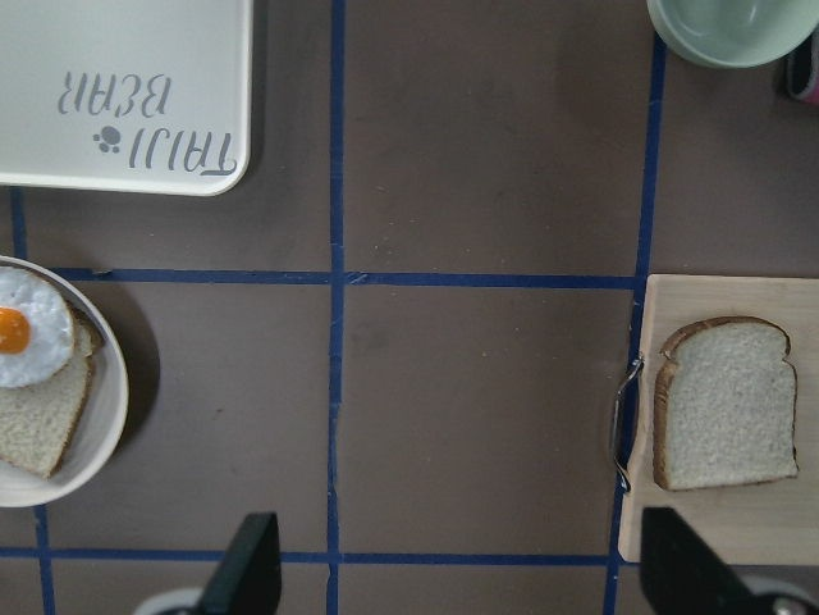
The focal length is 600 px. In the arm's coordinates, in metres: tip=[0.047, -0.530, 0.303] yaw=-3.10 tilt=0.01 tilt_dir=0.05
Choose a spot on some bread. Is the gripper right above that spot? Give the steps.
Bread: at (726, 378)
Where the gripper would land: (433, 337)
Error right in the picture: about 0.220 m
Error up in the picture: about -0.032 m
Picture right, in the arm's axes = (cos(yaw), sin(yaw)) = (cos(-3.10), sin(-3.10)) = (-0.999, -0.042)
Picture up, in the arm's axes = (-sin(yaw), cos(yaw)) = (0.042, -0.999)
Move = error right * picture right + error up * picture up = 0.220 * (-0.999, -0.042) + (-0.032) * (0.042, -0.999) = (-0.221, 0.023) m
Target = tip + move = (0.047, -0.530) + (-0.221, 0.023) = (-0.174, -0.507) m
Length of the move = sqrt((-0.221)^2 + 0.023^2) = 0.222 m
Lined up (within 0.02 m)? 0.222 >= 0.02, so no
